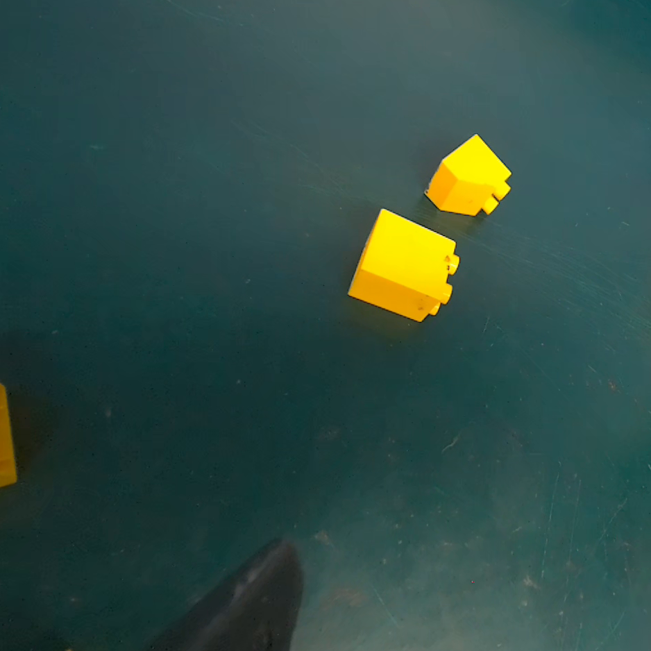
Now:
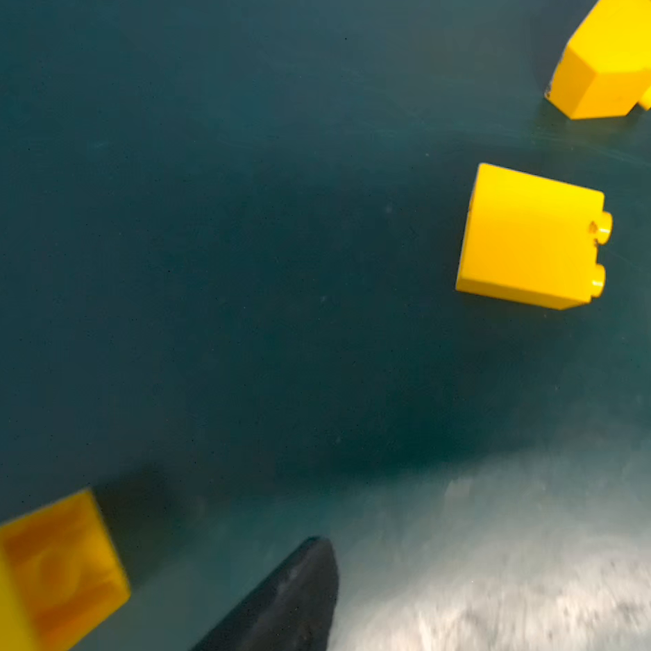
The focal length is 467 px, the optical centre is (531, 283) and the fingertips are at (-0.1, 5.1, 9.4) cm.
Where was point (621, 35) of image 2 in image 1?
[473, 164]
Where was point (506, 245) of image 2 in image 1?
[392, 253]
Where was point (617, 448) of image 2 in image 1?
[450, 423]
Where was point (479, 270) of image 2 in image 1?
[373, 265]
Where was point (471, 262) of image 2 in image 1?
[368, 259]
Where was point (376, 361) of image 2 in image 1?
[279, 331]
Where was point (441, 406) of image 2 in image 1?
[324, 371]
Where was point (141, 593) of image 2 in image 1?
[27, 484]
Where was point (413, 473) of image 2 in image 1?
[293, 418]
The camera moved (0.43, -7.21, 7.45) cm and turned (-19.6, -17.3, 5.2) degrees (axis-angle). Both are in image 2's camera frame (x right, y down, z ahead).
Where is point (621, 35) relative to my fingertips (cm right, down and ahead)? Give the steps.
Same point in image 1: (473, 164)
Lens distortion: small
With the camera's turn undone = (473, 164) rotated by (19.6, 17.3, -5.2) degrees = (598, -33)
Shift in y = -33 - 35 = -68 px
Pixels from centre = -33 - 283 = -316 px
Depth = (focal length * move down - pixels from centre * move ahead) / shift = (467 * (-7.21) - (-316) * 7.45) / (-68) = (-3367.07 - (-2354.2)) / (-68) = -1012.87 / (-68) = 14.9 cm
Right of the camera ≈ 2.9 cm
Down from the camera ≈ -7.5 cm
From the fingertips = (right, down, depth) - fingertips = (2.9, -7.5, 14.9) - (-0.1, 5.1, 9.4) = (3.0, -12.6, 5.5) cm
Would closing now pinch that exact spot? no
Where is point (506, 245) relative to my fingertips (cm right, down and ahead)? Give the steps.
Same point in image 1: (392, 253)
Lens distortion: small
With the camera's turn undone = (392, 253) rotated by (19.6, 17.3, -5.2) degrees = (523, 94)
Shift in y = 94 - 245 = -151 px
Pixels from centre = 94 - 283 = -189 px
Depth = (focal length * move down - pixels from centre * move ahead) / shift = (467 * (-7.21) - (-189) * 7.45) / (-151) = (-3367.07 - (-1408.05)) / (-151) = -1959.02 / (-151) = 13.0 cm
Right of the camera = (x - centre x) * depth / focal length = (506 - 531) * 13.0 / 467 = -0.7 cm
Down from the camera = (y - centre y) * depth / focal length = (245 - 283) * 13.0 / 467 = -1.1 cm
From the fingertips = (right, down, depth) - fingertips = (-0.7, -1.1, 13.0) - (-0.1, 5.1, 9.4) = (-0.6, -6.2, 3.6) cm
Would closing now pinch that exact spot? no
